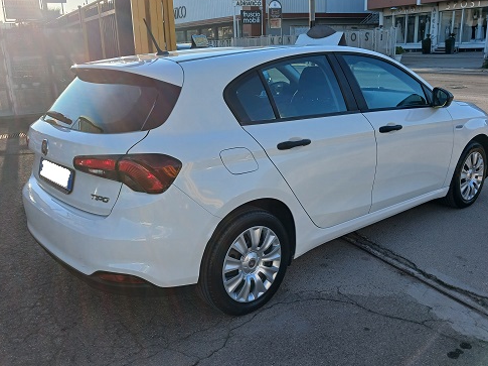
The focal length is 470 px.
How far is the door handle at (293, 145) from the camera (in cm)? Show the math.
Opposite edges: (276, 147), (311, 140)
Real size ≈ 19.7 cm
Size in pixels = sqrt((311 - 276)^2 + (147 - 140)^2) = 36 px
Distance from the camera = focal length * real size / size in pixels = 470 * 19.7 / 36 = 257.2 cm
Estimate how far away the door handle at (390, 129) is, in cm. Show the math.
Opposite edges: (379, 130), (402, 127)
Real size ≈ 16.4 cm
Size in pixels = sqrt((402 - 379)^2 + (130 - 127)^2) = 23 px
Distance from the camera = focal length * real size / size in pixels = 470 * 16.4 / 23 = 335.1 cm
